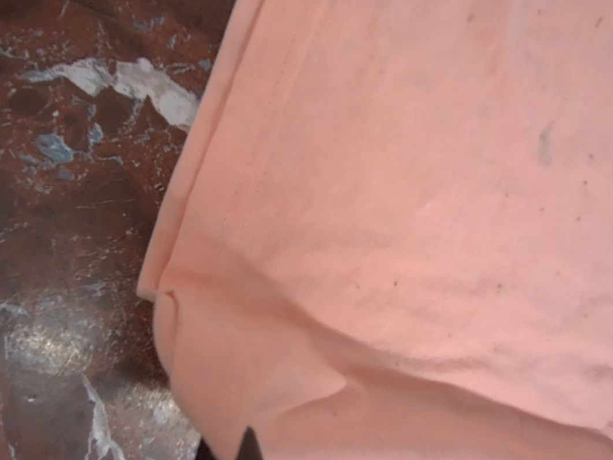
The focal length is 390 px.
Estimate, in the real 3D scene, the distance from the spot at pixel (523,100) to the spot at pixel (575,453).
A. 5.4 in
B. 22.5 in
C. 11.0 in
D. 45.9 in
A. 5.4 in
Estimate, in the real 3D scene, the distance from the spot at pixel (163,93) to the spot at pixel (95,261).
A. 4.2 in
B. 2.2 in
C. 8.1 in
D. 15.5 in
B. 2.2 in
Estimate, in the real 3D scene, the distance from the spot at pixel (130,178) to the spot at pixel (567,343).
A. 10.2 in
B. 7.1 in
B. 7.1 in
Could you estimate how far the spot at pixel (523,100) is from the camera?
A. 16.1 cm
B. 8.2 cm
A. 16.1 cm
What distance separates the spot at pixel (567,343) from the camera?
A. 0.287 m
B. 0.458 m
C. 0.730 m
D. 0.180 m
D. 0.180 m
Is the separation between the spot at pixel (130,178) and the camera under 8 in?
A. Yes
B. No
A. Yes
